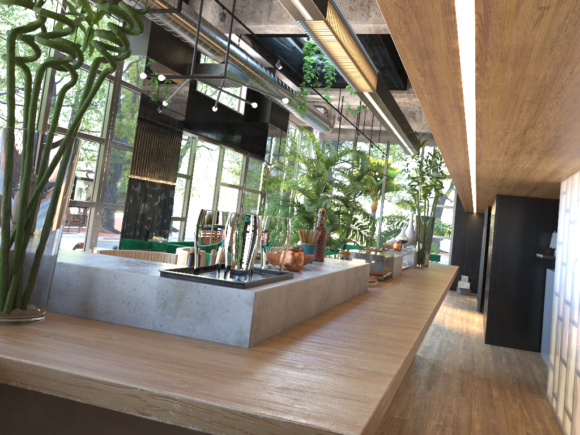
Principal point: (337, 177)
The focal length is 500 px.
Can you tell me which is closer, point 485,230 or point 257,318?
point 257,318

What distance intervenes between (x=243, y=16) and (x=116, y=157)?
2551mm

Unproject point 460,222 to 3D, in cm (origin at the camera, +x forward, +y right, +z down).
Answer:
(1296, 317, 118)

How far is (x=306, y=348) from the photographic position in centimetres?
142

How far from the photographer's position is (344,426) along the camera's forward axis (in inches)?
35.5

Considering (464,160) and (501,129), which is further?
(464,160)

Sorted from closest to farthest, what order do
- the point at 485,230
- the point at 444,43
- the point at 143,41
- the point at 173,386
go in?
the point at 173,386 < the point at 444,43 < the point at 143,41 < the point at 485,230

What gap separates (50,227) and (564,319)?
396 cm

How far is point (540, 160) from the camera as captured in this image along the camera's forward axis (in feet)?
12.2

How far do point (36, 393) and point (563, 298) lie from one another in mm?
3919

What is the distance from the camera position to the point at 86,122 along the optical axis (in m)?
6.16

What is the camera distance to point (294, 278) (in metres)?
1.77

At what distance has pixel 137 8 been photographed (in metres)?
5.52

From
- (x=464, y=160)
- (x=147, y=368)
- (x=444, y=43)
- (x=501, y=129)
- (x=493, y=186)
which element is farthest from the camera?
(x=493, y=186)

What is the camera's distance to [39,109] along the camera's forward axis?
18.0 ft

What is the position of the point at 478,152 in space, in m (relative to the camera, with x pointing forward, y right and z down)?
(3.69, 1.03, -0.18)

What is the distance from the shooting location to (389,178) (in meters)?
13.8

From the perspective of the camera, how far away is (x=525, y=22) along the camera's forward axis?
142 cm

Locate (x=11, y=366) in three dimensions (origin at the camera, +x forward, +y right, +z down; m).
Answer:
(1.07, -0.70, 0.40)

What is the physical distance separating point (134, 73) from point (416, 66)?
5507 millimetres

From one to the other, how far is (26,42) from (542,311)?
6645 millimetres

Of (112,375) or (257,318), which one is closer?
(112,375)

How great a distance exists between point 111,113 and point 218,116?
2582 mm
